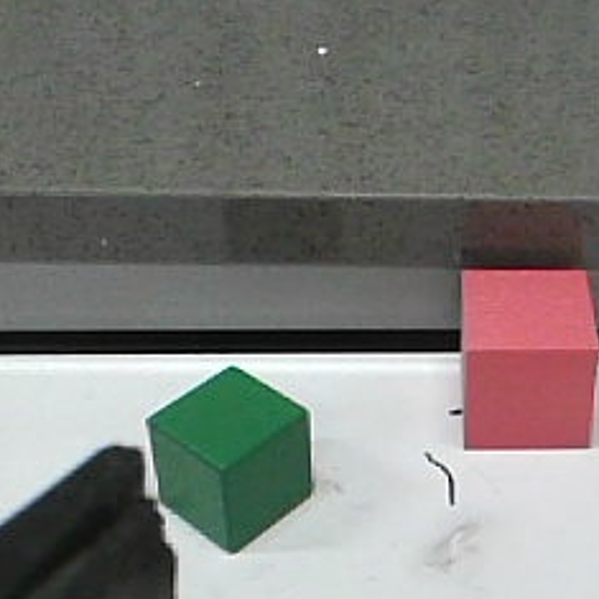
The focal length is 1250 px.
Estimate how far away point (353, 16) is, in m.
0.733
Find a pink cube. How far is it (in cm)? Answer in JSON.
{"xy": [526, 317], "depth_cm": 55.8}
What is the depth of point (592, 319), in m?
0.557
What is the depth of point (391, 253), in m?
0.597
